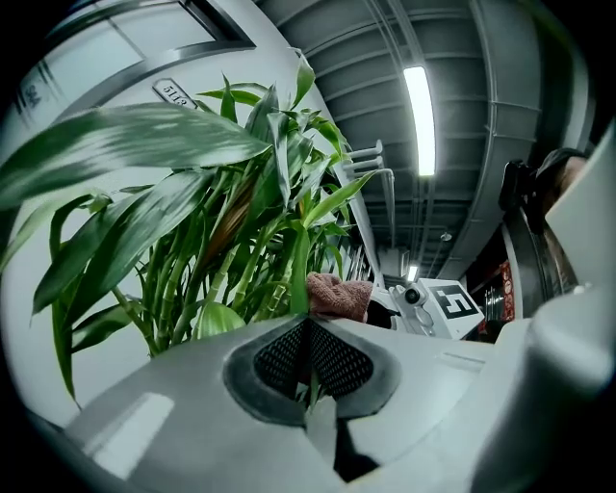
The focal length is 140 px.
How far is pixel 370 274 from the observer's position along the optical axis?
3086 millimetres

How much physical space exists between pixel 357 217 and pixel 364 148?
973 mm

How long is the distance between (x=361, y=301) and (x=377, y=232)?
10.837ft

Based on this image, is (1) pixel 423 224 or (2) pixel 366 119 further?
(1) pixel 423 224

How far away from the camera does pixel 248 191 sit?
0.456 feet

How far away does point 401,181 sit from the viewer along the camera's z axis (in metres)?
1.818

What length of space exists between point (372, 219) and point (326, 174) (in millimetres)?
1839

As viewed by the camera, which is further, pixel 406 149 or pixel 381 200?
pixel 381 200

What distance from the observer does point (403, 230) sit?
2.608 m

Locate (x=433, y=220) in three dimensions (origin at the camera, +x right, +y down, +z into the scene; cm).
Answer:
(222.8, -42.1, 206.7)

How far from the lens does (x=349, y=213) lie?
1783mm

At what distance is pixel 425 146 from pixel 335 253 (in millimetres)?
1720

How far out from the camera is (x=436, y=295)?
0.131 meters

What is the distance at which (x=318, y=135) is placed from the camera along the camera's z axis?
1183mm

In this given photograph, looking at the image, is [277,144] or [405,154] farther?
[405,154]

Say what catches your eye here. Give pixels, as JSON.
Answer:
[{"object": "long leaf", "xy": [300, 272]}]

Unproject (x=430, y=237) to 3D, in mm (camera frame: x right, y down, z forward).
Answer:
(2501, -133, 2419)

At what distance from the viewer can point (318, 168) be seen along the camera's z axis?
0.651 feet
